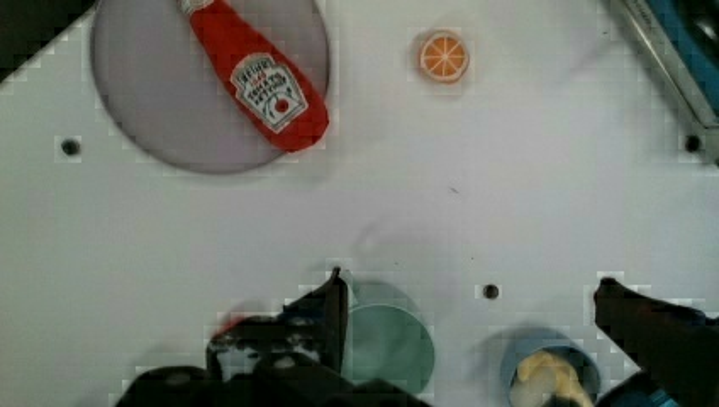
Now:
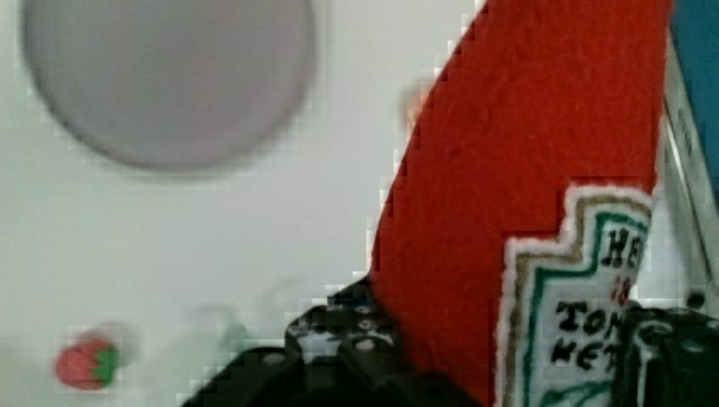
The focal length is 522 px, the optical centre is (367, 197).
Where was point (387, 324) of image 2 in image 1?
on the gripper
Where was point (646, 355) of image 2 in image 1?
on the gripper
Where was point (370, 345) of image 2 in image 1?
on the gripper
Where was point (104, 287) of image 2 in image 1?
out of view
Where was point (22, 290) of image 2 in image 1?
out of view
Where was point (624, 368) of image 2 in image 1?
on the gripper
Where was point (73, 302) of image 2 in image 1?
out of view
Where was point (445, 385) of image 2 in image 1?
on the gripper
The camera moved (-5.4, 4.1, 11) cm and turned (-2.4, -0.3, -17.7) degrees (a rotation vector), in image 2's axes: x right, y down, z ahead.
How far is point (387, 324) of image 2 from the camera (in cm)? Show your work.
In image 1: it moves with the camera, so can't triangulate
Depth by eye ≈ 12.3 cm
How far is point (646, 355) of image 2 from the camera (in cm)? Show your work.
In image 1: it moves with the camera, so can't triangulate
Depth by eye ≈ 11.3 cm
